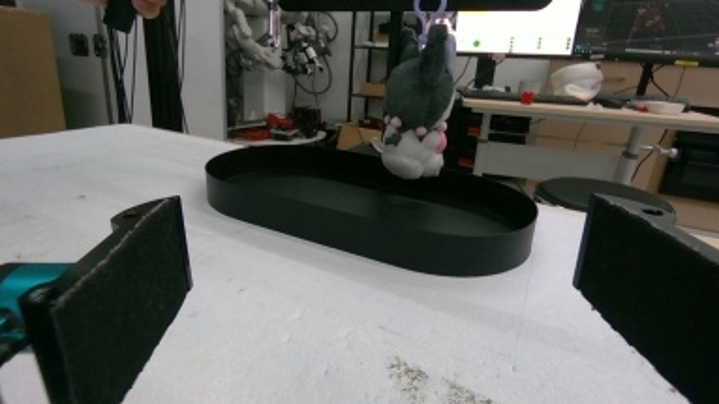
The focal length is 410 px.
Is the plush toy less wide than 0.03 metres? Answer: No.
In this photo, which way must the plush toy travel vertically to reach the black oval tray at (314, 190): up or down? Answer: Down.
